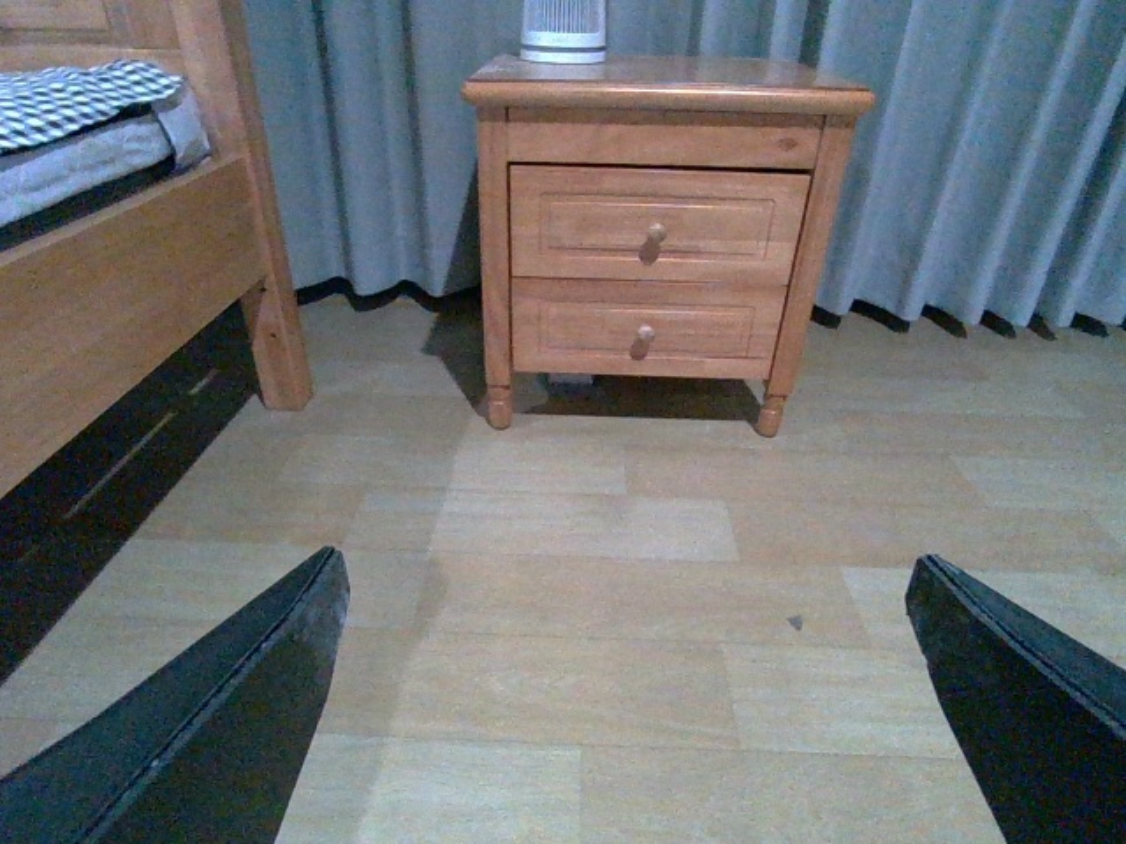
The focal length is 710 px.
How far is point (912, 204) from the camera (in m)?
1.222
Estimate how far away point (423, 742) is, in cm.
62.4
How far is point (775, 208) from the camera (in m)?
0.872
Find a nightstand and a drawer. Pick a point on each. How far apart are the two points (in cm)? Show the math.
Nightstand: at (658, 192), depth: about 87.9 cm
Drawer: at (584, 220), depth: about 90.2 cm
Gap in the image plane: about 9.6 cm
Depth gap = 90.2 - 87.9 = 2.3 cm
Total distance = sqrt(gap in the image plane^2 + depth gap^2) = sqrt(9.6^2 + 2.3^2) = 9.9 cm
